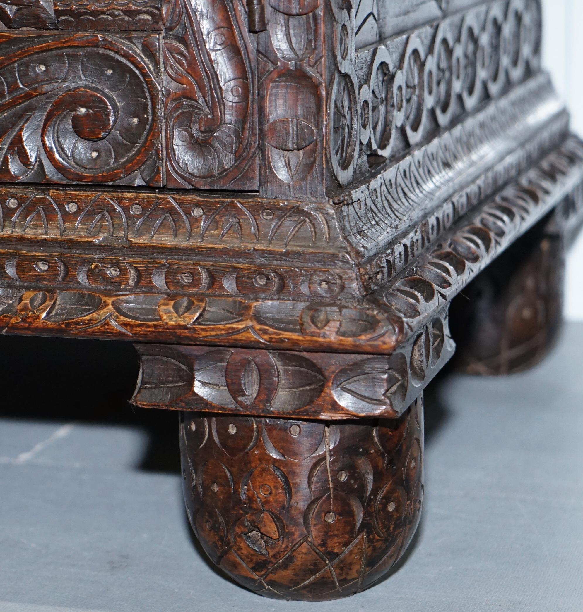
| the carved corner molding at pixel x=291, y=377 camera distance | 64.0 cm |
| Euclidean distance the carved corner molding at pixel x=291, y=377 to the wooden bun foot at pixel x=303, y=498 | 6.1 cm |
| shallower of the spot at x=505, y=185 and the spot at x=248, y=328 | the spot at x=248, y=328 |
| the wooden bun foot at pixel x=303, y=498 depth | 67.1 cm |
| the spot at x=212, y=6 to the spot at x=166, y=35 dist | 2.3 cm |
